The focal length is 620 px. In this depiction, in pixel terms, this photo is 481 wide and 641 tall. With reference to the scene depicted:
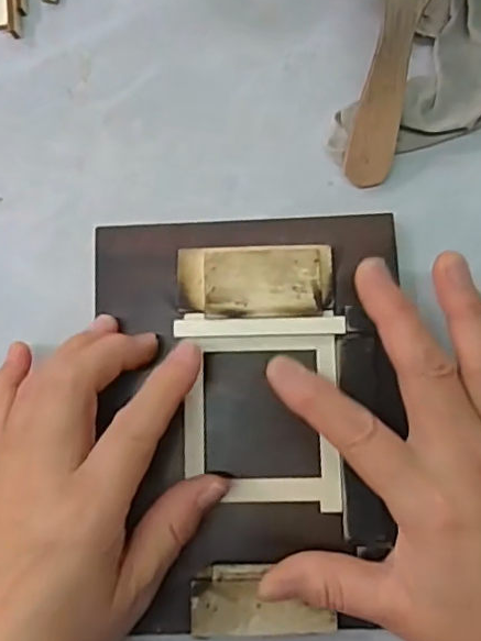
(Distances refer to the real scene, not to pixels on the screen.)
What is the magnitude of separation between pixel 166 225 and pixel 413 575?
0.190m

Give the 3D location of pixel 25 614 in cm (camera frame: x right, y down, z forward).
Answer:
(-7.7, 10.6, 22.9)

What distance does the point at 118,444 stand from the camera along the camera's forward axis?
0.247 m

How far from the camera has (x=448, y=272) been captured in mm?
258

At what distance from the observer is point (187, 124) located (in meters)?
0.326

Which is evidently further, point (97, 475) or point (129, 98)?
point (129, 98)

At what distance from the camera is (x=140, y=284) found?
30.3 centimetres

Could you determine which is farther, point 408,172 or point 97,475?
point 408,172

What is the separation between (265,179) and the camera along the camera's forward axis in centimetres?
32.0

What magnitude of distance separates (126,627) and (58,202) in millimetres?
200

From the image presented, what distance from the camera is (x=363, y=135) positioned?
0.993 feet

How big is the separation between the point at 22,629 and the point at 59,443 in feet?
0.216

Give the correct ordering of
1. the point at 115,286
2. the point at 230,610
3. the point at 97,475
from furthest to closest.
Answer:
1. the point at 115,286
2. the point at 230,610
3. the point at 97,475

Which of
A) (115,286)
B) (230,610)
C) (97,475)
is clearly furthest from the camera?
(115,286)

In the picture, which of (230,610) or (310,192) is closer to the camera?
(230,610)

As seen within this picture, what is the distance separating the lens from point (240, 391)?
29.7cm

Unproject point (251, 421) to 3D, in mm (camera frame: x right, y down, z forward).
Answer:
(5, 47, 295)

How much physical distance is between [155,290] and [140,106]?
104 millimetres

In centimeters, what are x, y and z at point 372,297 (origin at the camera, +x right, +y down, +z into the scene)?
(5.6, -1.0, 26.6)

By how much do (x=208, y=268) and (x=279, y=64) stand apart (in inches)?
4.83

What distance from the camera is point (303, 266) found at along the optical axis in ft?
0.964

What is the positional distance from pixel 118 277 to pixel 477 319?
0.166m

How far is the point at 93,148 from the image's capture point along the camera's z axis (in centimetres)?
32.5
